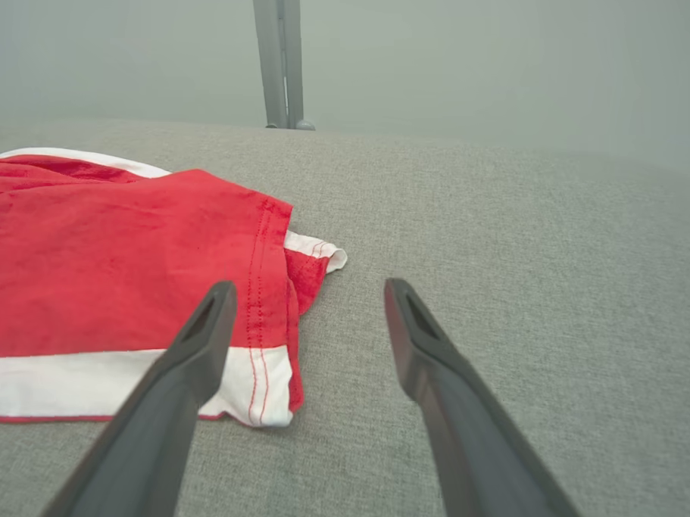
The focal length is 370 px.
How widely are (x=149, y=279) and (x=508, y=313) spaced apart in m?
0.195

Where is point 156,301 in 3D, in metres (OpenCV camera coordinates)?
(-0.099, 0.023, 0.184)

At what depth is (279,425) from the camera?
152 mm

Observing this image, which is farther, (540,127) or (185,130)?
(540,127)

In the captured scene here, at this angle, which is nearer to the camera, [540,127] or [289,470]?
[289,470]

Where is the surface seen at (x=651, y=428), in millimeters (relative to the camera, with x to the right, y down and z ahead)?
(135, 75, 177)

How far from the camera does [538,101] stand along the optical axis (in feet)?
1.869

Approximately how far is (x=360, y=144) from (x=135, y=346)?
0.260 m

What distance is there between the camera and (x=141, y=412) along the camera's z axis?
6.3 centimetres

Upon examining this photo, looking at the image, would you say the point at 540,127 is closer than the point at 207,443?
No

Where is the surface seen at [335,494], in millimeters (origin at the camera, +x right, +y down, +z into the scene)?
(-4, 93, 146)

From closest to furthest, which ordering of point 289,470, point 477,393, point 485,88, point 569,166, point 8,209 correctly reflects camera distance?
point 477,393 → point 289,470 → point 8,209 → point 569,166 → point 485,88

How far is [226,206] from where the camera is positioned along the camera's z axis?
0.703 feet

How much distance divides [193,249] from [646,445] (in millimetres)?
230

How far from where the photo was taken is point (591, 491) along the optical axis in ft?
0.511

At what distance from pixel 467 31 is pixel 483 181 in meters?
0.334

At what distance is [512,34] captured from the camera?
20.36 inches

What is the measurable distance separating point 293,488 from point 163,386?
10.3 centimetres

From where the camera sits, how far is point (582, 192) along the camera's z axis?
308 mm

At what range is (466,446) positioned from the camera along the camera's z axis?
0.218 feet

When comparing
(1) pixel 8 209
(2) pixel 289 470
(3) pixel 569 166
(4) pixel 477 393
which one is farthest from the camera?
(3) pixel 569 166

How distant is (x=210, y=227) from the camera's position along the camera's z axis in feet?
0.673

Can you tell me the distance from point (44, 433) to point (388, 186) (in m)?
0.262
